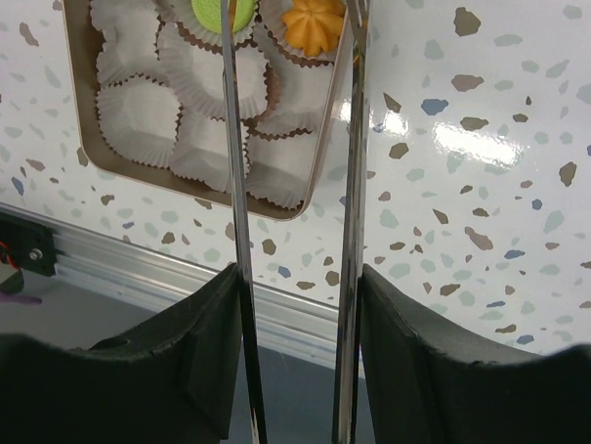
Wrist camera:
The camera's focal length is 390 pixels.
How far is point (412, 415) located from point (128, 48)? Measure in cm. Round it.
31 cm
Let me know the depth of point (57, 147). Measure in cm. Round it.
38 cm
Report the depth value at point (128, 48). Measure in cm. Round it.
29 cm
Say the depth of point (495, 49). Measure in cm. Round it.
25 cm
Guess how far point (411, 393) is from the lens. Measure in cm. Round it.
7 cm
